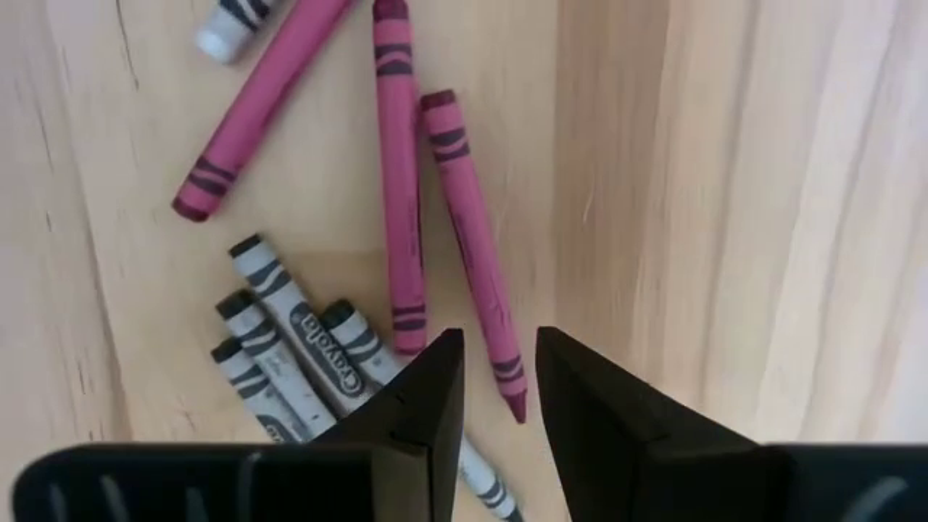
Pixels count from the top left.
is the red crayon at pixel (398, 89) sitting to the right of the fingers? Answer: nope
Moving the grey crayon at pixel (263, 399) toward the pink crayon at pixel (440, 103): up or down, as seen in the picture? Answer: up
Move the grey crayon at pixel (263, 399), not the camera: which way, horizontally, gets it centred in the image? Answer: right
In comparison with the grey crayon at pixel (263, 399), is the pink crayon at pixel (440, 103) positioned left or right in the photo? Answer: right
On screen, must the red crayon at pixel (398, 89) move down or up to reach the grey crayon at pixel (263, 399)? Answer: down
